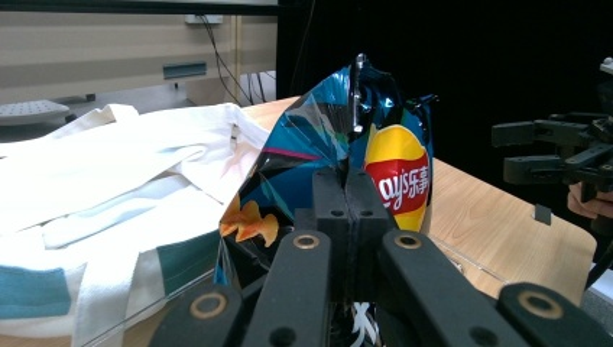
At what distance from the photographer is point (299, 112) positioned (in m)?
0.132

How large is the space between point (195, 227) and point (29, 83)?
4.050ft

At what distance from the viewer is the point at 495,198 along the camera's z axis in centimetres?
48.3

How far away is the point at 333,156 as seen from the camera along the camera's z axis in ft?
0.405

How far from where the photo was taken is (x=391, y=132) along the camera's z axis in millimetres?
131

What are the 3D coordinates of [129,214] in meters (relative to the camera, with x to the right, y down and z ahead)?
(-0.192, 0.044, 0.338)

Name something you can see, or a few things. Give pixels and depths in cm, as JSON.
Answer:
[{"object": "bag", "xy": [393, 162], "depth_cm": 12.9}]

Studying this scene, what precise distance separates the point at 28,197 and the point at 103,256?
20.0cm

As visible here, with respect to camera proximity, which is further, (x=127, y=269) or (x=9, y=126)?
(x=9, y=126)

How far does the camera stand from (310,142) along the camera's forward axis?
0.420 ft

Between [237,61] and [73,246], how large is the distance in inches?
58.25

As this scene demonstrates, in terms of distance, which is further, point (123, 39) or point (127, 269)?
point (123, 39)

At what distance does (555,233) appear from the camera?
43.0 cm

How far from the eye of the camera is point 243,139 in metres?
0.385

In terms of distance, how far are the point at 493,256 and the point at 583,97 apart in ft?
2.904

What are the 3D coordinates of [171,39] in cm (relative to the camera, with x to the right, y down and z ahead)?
(-58.8, -58.1, 135.2)

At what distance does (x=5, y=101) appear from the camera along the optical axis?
110.2cm

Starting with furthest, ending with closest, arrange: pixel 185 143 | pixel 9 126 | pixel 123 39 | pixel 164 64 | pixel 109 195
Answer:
pixel 9 126 > pixel 164 64 > pixel 123 39 > pixel 185 143 > pixel 109 195
